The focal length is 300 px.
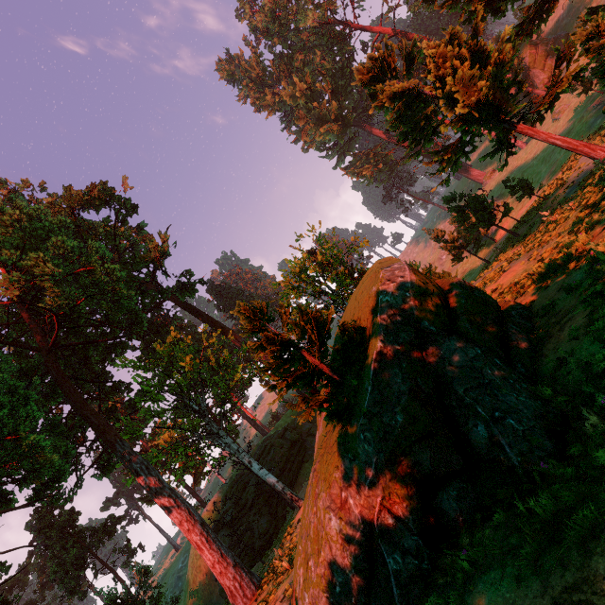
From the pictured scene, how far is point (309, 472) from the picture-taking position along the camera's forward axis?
34531 mm

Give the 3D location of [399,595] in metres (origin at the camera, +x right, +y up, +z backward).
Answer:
(1.49, -4.50, -4.65)

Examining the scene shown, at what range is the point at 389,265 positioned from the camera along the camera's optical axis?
8.59 meters

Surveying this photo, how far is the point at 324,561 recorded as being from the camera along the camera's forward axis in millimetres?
5918

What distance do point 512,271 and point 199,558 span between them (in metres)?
39.2

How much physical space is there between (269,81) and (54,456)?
7718cm

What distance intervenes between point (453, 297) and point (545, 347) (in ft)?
6.80

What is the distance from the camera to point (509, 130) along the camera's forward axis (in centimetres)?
1518

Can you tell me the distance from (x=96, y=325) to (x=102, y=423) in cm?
1270

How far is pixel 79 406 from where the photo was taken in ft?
61.5

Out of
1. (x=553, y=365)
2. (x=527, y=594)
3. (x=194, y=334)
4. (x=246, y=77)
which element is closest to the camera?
(x=527, y=594)

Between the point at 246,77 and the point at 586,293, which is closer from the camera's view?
the point at 586,293

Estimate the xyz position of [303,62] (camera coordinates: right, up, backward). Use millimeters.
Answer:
(288, 48596, -61344)

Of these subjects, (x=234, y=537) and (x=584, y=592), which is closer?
(x=584, y=592)

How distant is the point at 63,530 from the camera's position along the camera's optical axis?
4081 centimetres

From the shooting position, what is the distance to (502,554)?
378 cm

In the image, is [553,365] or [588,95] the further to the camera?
[588,95]

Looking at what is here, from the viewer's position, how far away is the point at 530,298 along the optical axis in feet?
32.2

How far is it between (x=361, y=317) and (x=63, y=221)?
1156 inches

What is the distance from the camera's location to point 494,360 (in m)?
5.95

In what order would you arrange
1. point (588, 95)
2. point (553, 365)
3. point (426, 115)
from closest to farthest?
point (553, 365) < point (426, 115) < point (588, 95)

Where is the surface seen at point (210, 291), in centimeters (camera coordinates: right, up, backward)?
(-1935, 228, -6350)

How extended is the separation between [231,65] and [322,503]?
3463 inches
